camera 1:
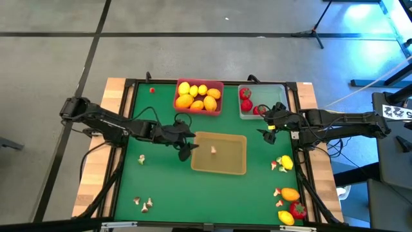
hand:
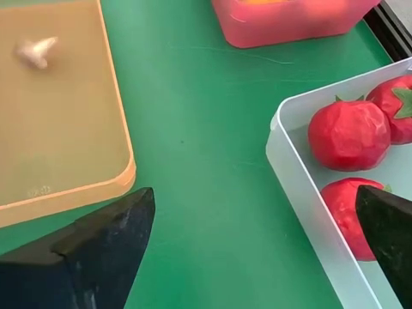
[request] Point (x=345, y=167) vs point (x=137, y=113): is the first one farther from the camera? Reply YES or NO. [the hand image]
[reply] NO
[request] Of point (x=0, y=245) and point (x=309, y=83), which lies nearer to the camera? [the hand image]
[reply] point (x=0, y=245)
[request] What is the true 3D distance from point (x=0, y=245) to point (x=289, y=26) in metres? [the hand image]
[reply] 0.336 meters
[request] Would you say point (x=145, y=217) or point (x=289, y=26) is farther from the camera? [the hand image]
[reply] point (x=289, y=26)
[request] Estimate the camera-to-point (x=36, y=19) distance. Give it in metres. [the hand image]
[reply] 0.310 meters
